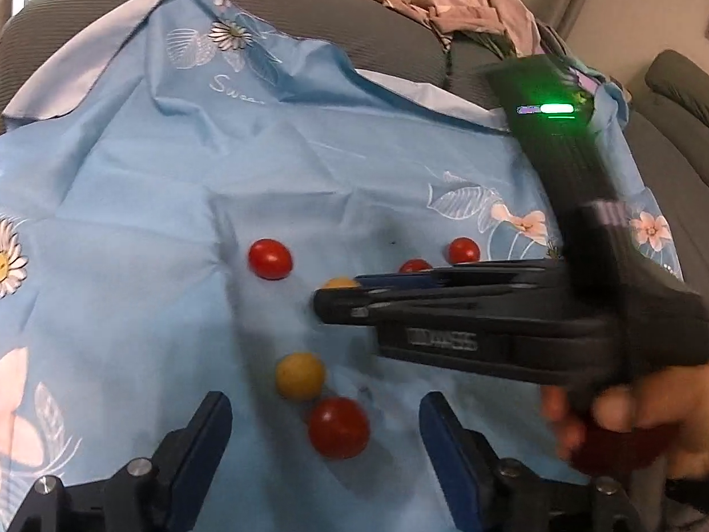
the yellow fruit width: 2.6 centimeters
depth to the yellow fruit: 17.2 centimeters
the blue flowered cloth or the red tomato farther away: the blue flowered cloth
